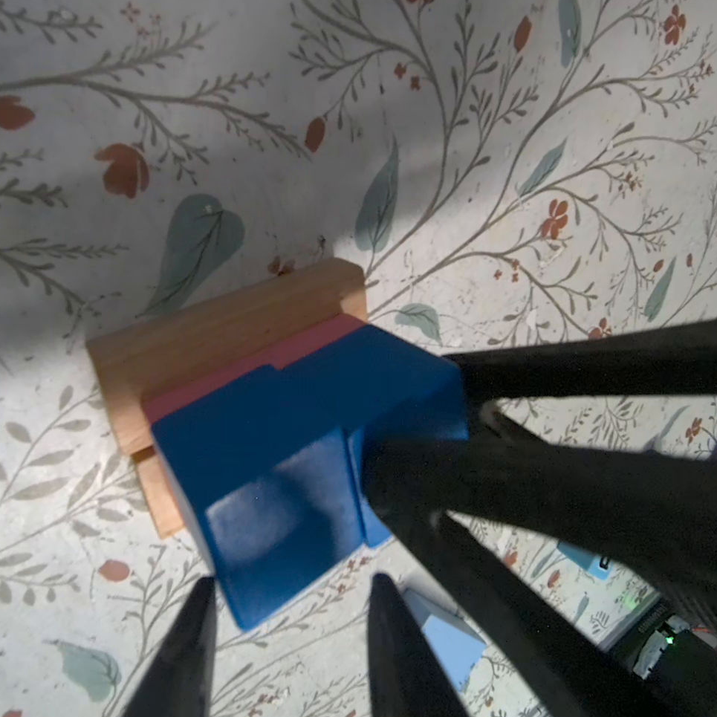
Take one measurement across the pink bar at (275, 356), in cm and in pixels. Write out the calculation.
Actual span ~ 5.8 cm
Edges: (146, 414), (358, 320)
Span in pixels = sqrt((358 - 146)**2 + (414 - 320)**2) = 232 px
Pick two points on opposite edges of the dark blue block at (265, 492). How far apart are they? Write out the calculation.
Actual span ~ 3.0 cm
Edges: (191, 531), (346, 451)
Span in pixels = sqrt((346 - 191)**2 + (531 - 451)**2) = 174 px
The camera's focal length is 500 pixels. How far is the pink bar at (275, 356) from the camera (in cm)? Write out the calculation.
Distance from the camera = focal length * actual span / span in pixels = 500 * 5.8 / 232 = 12.5 cm
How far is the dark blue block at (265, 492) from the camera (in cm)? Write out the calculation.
Distance from the camera = focal length * actual span / span in pixels = 500 * 3.0 / 174 = 8.6 cm
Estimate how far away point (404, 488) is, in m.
0.092
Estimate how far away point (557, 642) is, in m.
0.082
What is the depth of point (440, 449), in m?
0.088
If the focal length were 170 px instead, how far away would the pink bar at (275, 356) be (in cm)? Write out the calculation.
Distance from the camera = focal length * actual span / span in pixels = 170 * 5.8 / 232 = 4.2 cm
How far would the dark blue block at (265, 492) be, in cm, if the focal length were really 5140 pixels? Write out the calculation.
Distance from the camera = focal length * actual span / span in pixels = 5140 * 3.0 / 174 = 88.6 cm
